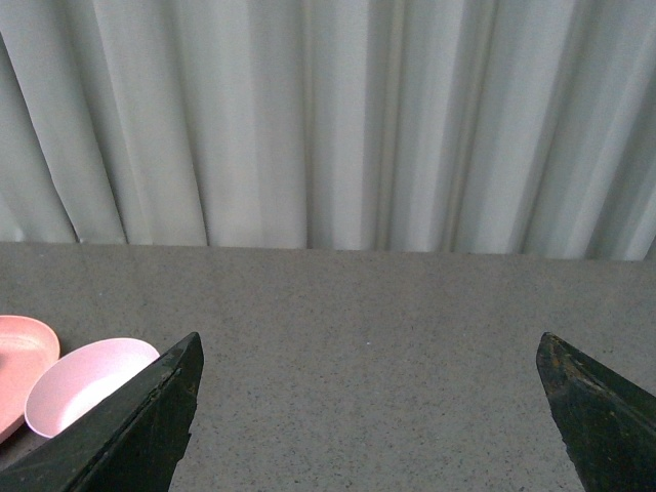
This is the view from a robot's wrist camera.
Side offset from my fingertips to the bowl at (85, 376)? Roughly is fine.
left: 27 cm
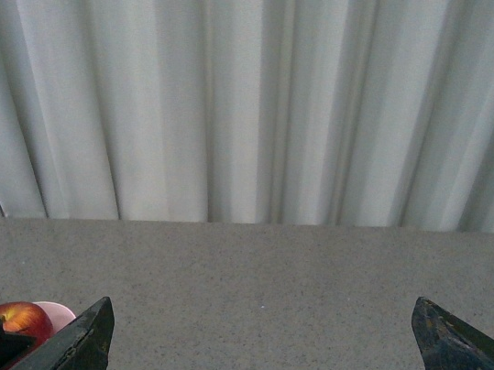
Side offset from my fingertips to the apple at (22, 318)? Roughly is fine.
left: 21 cm
